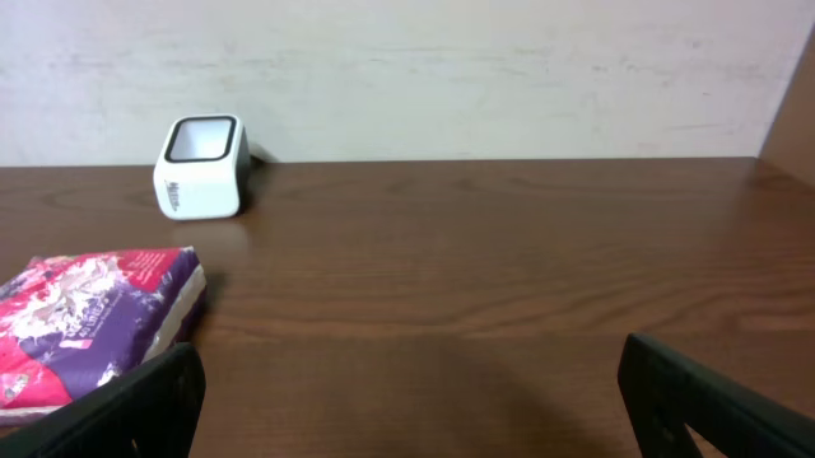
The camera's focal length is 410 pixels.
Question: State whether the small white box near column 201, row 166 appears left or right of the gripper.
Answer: left

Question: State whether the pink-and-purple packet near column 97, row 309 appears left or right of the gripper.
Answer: left

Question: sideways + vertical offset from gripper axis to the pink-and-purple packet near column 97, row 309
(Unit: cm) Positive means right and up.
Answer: [-20, -9]

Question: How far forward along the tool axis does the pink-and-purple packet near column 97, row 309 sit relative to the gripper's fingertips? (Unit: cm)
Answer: 14

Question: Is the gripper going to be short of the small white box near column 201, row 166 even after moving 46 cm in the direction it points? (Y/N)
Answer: N

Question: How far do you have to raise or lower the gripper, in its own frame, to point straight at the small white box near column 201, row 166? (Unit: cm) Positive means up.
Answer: -5

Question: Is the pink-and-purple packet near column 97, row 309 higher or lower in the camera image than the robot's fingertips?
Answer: higher

